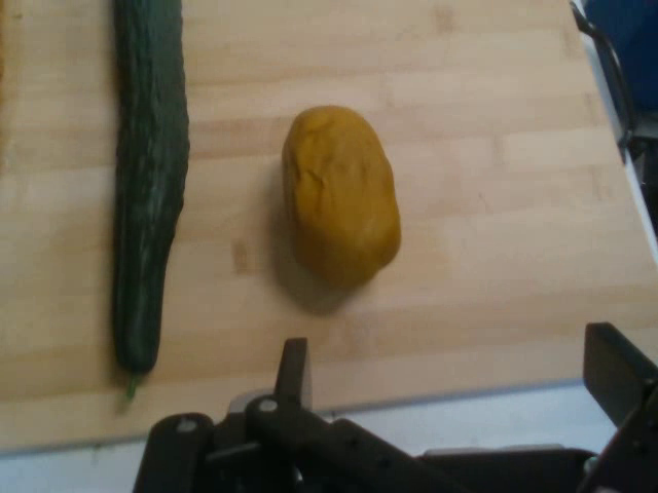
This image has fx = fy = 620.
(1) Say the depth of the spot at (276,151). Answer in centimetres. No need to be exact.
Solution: 35
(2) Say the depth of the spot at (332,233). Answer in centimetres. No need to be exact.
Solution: 29
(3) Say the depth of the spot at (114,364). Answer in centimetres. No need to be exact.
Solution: 30
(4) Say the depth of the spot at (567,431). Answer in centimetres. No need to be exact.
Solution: 31
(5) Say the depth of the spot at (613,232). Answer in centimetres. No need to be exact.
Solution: 35
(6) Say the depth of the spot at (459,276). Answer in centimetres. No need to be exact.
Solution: 33
